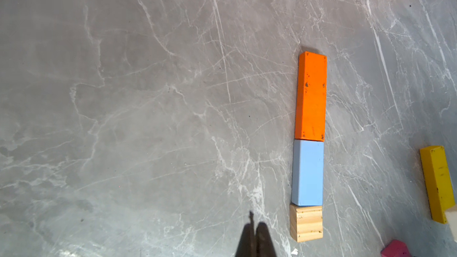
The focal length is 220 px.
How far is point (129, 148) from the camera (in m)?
0.185
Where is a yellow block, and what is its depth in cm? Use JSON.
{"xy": [433, 154], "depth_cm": 29.3}
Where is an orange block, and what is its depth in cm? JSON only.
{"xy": [311, 78], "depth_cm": 23.8}
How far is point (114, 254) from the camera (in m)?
0.174
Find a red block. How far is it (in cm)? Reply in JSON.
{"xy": [395, 254], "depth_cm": 25.3}
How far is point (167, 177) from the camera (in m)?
0.193
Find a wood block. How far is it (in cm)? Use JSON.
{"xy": [307, 222], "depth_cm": 21.9}
